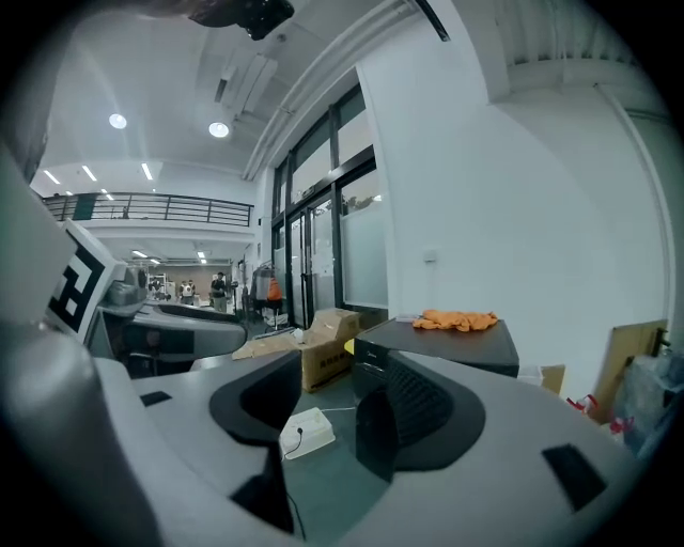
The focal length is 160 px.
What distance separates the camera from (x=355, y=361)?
26.70 inches

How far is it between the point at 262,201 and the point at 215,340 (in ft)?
16.114

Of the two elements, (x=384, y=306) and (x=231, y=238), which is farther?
(x=231, y=238)

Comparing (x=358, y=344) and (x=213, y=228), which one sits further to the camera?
(x=213, y=228)

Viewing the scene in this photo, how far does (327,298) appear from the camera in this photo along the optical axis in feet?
8.463

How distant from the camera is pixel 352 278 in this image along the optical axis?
2226mm

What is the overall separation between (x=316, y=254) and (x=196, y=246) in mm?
4363

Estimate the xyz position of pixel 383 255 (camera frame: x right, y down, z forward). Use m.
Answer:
(0.503, -0.203, 1.844)

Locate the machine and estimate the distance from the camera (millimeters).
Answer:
(454, 345), 476 millimeters

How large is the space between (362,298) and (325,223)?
4.540ft

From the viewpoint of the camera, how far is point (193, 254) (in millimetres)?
4211

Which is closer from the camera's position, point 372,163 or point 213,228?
point 372,163

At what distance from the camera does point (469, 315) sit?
613 millimetres

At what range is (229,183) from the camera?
13.303ft

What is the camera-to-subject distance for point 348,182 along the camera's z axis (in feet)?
7.382

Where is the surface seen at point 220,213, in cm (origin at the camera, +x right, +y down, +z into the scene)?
(-347.0, -175.2, 392.7)

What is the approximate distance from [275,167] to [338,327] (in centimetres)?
480.7

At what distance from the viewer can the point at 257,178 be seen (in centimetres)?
456.1
